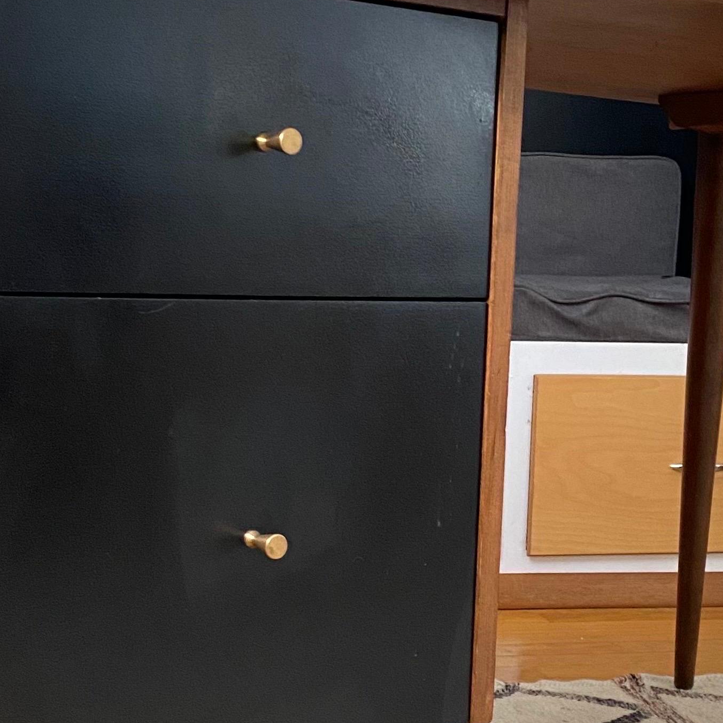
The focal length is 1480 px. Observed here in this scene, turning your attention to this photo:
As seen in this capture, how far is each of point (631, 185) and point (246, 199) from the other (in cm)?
183

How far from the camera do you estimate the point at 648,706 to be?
1.61 metres

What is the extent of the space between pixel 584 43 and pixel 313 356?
0.44m

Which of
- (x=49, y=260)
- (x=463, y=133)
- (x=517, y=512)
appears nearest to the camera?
(x=49, y=260)

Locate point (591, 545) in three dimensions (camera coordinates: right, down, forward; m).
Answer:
(0.34, 0.27, 2.14)

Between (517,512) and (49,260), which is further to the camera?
(517,512)

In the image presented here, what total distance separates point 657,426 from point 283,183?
56.8 inches

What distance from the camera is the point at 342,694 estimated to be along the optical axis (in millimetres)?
847

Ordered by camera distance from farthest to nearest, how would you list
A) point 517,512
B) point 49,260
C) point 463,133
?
point 517,512 > point 463,133 > point 49,260

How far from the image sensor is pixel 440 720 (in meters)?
0.89

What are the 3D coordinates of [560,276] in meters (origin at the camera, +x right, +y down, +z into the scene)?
(0.32, -0.14, 2.37)

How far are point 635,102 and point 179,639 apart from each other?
1693 millimetres

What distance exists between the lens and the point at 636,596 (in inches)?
85.7

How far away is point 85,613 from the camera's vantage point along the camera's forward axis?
76 centimetres

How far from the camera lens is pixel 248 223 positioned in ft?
2.59

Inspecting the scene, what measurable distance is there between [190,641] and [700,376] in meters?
0.91

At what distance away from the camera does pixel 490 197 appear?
2.88 ft

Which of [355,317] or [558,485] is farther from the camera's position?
[558,485]

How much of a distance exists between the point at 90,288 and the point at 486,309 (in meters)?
0.25

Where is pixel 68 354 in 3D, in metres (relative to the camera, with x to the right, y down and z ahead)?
(-0.14, 0.00, 0.74)

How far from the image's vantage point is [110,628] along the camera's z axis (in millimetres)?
763

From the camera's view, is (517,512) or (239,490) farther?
(517,512)

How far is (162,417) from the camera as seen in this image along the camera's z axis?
771 millimetres
